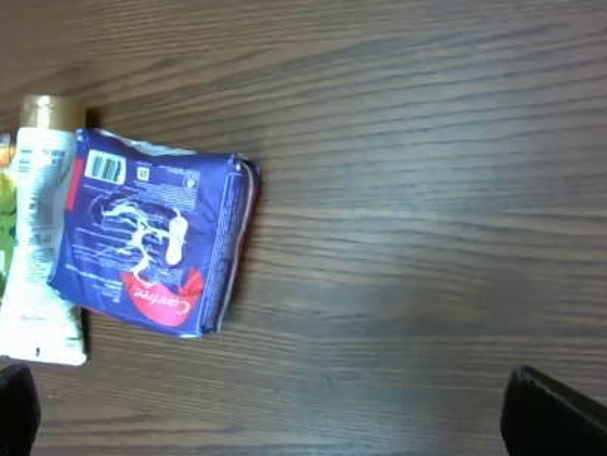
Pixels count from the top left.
Q1. From the camera's point of view, is the surface at (339,119) more than 0.2 m away?
A1. Yes.

Q2. What depth would a depth sensor at the camera report for the purple pack at (153,247)? In metres, please.
A2. The depth of the purple pack at (153,247) is 0.316 m.

Q3. What depth does the camera see the surface at (23,52) at? In metres, please.
A3. The distance between the camera and the surface at (23,52) comes out to 0.407 m.

Q4. Which one is less deep in the scene, the surface at (5,407) or the surface at (306,339)?
A4. Of the two, the surface at (5,407) and the surface at (306,339), the one nearest the camera is the surface at (5,407).

Q5. Range to the surface at (374,126)? In metres, please.
A5. In this image, the depth of the surface at (374,126) is roughly 0.342 m.

